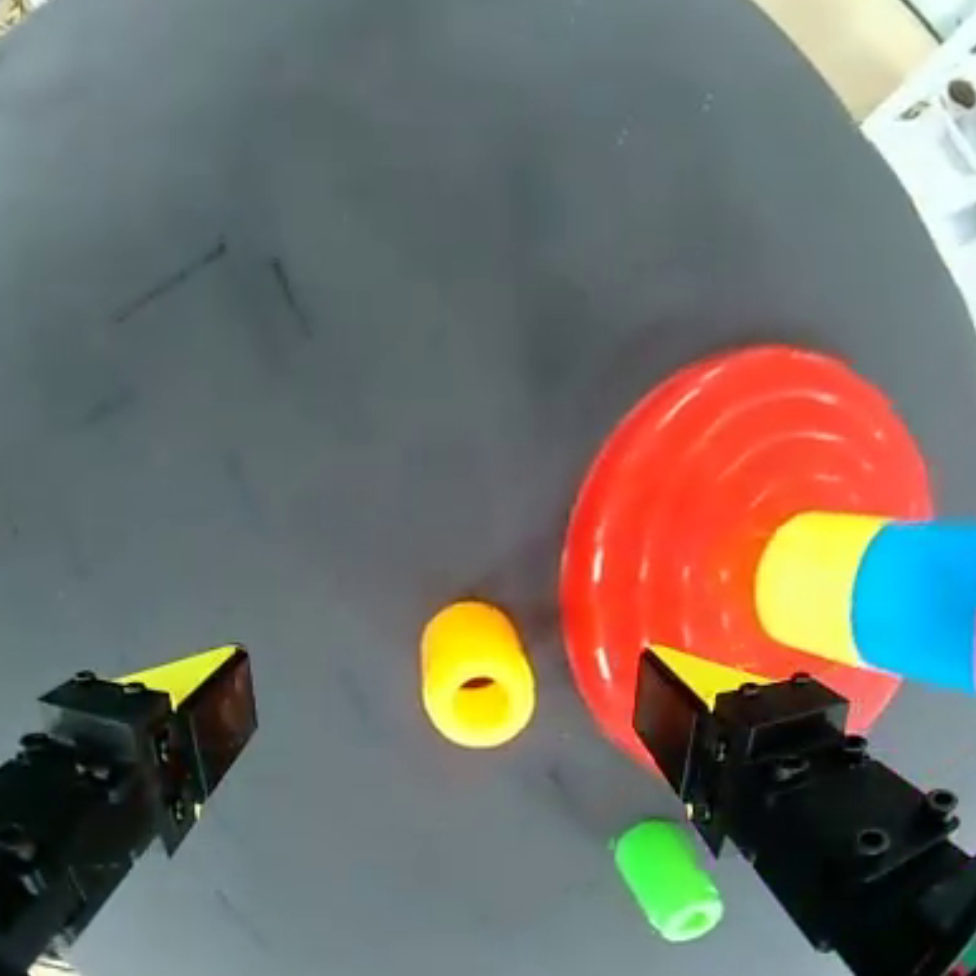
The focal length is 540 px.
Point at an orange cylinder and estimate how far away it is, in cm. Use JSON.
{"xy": [476, 671], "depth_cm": 12.2}
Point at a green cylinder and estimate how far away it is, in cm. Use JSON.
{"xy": [666, 881], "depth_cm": 13.7}
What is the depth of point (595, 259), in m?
0.18
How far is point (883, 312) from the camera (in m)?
0.19
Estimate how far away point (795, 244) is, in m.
0.19
